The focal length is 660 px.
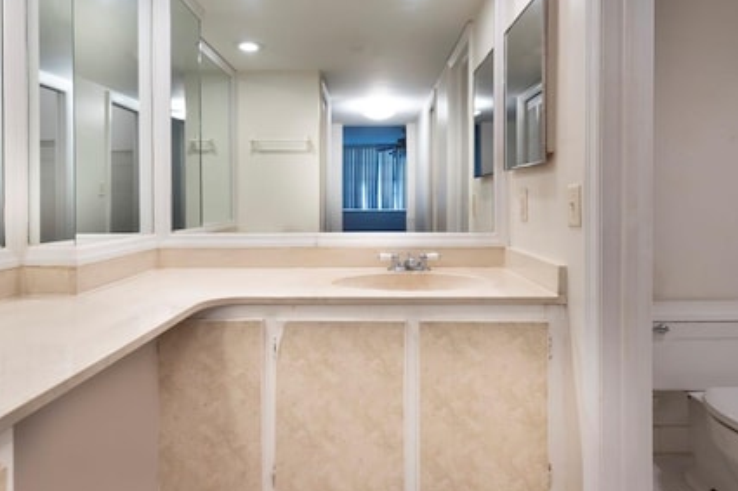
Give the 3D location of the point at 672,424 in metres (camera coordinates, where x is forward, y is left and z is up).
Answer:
(2.85, -1.25, -0.75)

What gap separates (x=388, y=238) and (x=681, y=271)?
120 cm

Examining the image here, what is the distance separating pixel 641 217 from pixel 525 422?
0.70 meters

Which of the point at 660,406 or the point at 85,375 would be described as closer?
the point at 85,375

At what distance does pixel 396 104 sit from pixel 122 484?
1.72m

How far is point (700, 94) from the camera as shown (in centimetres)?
282

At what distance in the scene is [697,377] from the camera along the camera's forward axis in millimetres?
2539

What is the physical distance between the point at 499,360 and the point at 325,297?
55 cm

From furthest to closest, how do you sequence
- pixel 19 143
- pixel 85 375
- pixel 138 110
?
pixel 138 110, pixel 19 143, pixel 85 375

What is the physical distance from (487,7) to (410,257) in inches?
39.8

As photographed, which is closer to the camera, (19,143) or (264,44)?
(19,143)

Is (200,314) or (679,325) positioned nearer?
(200,314)

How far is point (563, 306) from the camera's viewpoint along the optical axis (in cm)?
196

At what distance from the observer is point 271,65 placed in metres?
2.65

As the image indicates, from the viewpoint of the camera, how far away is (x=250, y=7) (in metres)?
2.63

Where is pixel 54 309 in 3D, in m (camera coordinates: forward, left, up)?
(1.60, 0.79, -0.16)

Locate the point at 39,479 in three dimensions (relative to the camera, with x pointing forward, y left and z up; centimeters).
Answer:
(183, 97, -69)

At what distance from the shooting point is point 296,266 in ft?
8.64

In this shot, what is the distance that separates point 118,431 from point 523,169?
157 cm

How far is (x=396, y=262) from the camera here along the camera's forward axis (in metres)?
2.54

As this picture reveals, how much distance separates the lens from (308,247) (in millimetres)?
2636

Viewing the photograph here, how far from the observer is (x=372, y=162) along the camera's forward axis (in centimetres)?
268

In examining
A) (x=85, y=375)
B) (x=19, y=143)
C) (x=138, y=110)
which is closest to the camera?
(x=85, y=375)
